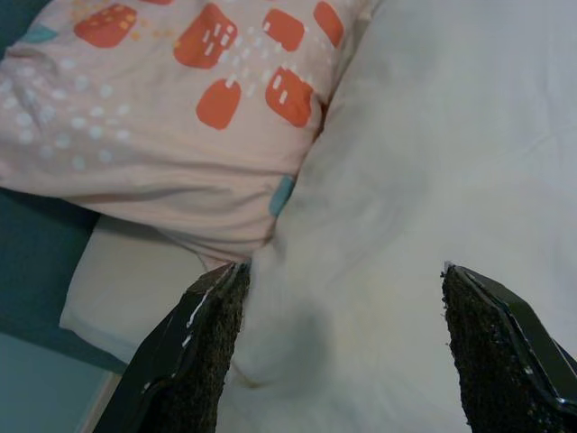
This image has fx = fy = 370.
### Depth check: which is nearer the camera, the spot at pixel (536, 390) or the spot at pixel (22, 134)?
spot at pixel (536, 390)

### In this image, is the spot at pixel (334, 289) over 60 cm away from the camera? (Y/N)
N

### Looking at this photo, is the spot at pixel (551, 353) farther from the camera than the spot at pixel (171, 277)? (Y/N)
N

